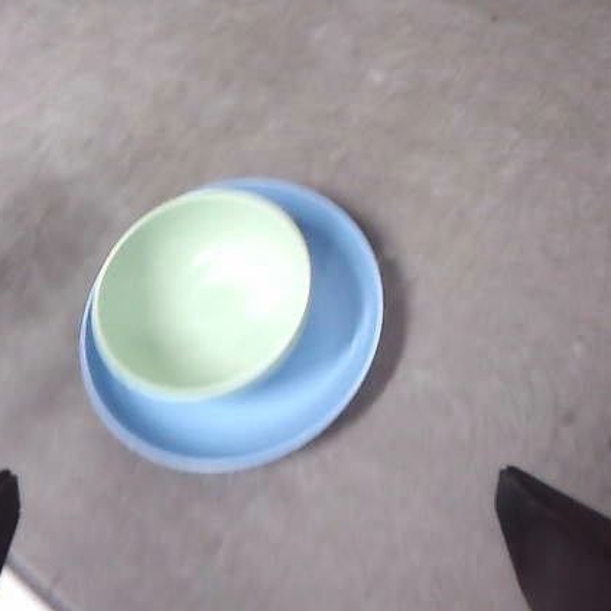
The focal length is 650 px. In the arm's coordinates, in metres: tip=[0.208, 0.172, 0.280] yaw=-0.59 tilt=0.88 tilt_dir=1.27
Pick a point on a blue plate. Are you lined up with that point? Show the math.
Blue plate: at (247, 428)
Where the gripper would land if lowered straight down: (414, 601)
Offset right in the picture ≈ -0.088 m
Offset up in the picture ≈ 0.097 m
Picture right, in the arm's axes = (cos(yaw), sin(yaw)) = (cos(-0.59), sin(-0.59)) = (0.831, -0.556)
Picture up, in the arm's axes = (-sin(yaw), cos(yaw)) = (0.556, 0.831)
Move = offset right · picture right + offset up · picture up = -0.088 · (0.831, -0.556) + 0.097 · (0.556, 0.831) = (-0.019, 0.130) m
Target = tip + move = (0.208, 0.172) + (-0.019, 0.130) = (0.189, 0.302) m
Length of the move = √((-0.019)² + 0.130²) = 0.131 m
Lined up (within 0.02 m)? 0.131 ≥ 0.02, so no
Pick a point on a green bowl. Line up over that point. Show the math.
Green bowl: at (202, 302)
Where the gripper would land if lowered straight down: (414, 601)
Offset right in the picture ≈ -0.117 m
Offset up in the picture ≈ 0.183 m
Picture right, in the arm's axes = (cos(yaw), sin(yaw)) = (cos(-0.59), sin(-0.59)) = (0.831, -0.556)
Picture up, in the arm's axes = (-sin(yaw), cos(yaw)) = (0.556, 0.831)
Move = offset right · picture right + offset up · picture up = -0.117 · (0.831, -0.556) + 0.183 · (0.556, 0.831) = (0.005, 0.217) m
Target = tip + move = (0.208, 0.172) + (0.005, 0.217) = (0.213, 0.389) m
Length of the move = √(0.005² + 0.217²) = 0.217 m
Lined up already (within 0.02 m)? 0.217 ≥ 0.02, so no
